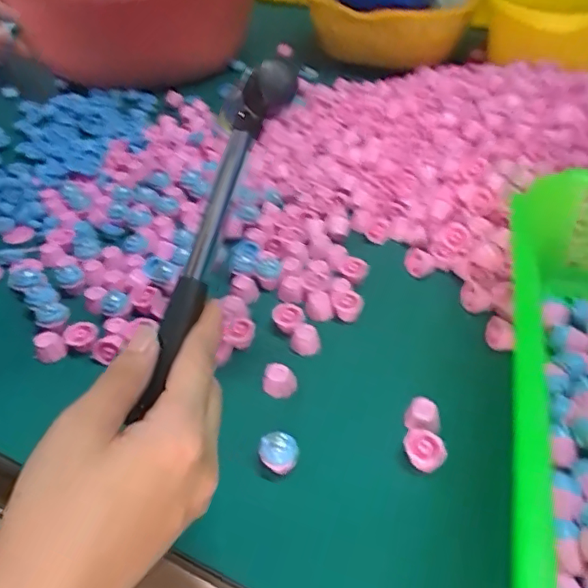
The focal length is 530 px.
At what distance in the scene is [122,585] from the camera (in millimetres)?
192

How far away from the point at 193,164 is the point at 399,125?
207 mm

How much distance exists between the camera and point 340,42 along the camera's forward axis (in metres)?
0.716

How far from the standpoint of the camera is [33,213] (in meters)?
0.487

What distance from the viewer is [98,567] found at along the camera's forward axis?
187 mm

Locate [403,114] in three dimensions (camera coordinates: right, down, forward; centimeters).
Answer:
(10.9, -17.9, 53.3)

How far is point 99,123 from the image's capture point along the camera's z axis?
1.992 ft

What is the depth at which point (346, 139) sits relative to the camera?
0.539 meters

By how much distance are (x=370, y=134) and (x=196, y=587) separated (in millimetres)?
415

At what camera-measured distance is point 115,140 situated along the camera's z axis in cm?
56.2

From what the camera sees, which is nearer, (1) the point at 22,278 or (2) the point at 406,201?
(1) the point at 22,278

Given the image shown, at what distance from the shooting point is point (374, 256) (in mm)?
438

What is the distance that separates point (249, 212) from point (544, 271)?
9.55 inches

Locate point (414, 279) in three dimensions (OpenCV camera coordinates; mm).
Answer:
(94, -11, 416)

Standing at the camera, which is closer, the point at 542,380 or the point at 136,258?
the point at 542,380

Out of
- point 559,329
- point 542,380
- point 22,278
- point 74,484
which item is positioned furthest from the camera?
point 22,278

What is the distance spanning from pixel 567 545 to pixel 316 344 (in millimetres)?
182

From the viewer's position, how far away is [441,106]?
1.727 ft

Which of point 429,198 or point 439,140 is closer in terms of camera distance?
point 429,198

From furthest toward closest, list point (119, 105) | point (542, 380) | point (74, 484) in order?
1. point (119, 105)
2. point (542, 380)
3. point (74, 484)

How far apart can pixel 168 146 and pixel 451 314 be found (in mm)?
346

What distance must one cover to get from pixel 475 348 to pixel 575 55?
514 millimetres

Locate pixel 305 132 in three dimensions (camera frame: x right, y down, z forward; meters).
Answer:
(0.012, -0.168, 0.557)
